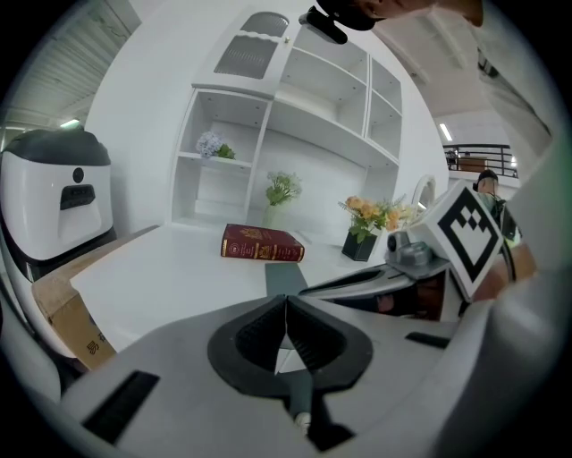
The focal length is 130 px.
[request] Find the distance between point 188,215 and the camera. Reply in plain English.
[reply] The camera sees point 188,215 at a depth of 52.7 centimeters.
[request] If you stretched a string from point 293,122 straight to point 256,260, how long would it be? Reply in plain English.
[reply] Point 293,122 and point 256,260 sit about 57.6 centimeters from each other.
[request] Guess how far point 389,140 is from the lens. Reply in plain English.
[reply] From where the picture was taken, point 389,140 is about 59.4 centimeters away.
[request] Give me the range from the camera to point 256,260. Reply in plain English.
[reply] The distance between the lens and point 256,260 is 33.2 centimeters.
